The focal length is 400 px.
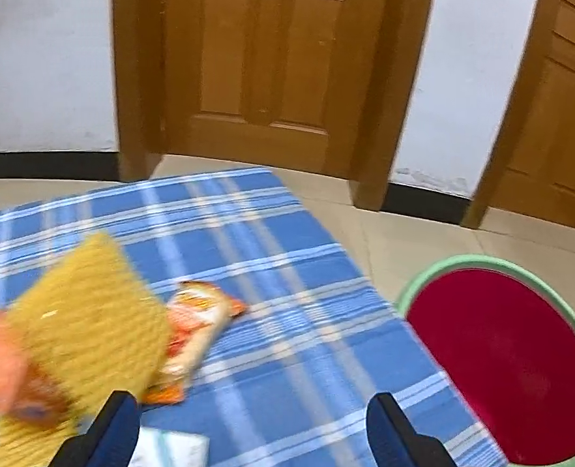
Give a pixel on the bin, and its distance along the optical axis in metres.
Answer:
(503, 364), 0.430 metres

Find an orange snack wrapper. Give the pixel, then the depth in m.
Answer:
(197, 338), 0.233 m

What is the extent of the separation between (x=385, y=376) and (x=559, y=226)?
2.029m

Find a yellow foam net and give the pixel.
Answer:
[86,331]

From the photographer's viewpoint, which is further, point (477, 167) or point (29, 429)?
point (477, 167)

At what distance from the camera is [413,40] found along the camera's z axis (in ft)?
3.655

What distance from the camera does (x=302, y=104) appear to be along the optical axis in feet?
4.920

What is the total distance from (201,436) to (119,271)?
0.333 feet

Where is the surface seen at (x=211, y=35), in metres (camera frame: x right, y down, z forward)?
(-0.264, -0.746, 1.348)

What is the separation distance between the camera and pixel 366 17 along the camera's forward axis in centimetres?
127.2

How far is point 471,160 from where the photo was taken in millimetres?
1358

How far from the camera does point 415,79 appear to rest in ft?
3.931

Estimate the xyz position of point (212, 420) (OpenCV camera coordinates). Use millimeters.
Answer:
(-42, 106, 208)

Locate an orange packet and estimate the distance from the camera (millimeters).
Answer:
(1, 370), 146 millimeters

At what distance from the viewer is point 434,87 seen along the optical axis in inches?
47.48

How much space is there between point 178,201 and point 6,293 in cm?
18.7

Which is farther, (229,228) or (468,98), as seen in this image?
(468,98)

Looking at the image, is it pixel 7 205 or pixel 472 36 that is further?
pixel 7 205

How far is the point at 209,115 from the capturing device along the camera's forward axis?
5.043 ft

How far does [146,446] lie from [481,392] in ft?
1.491

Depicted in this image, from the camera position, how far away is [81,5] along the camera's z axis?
3.409 ft
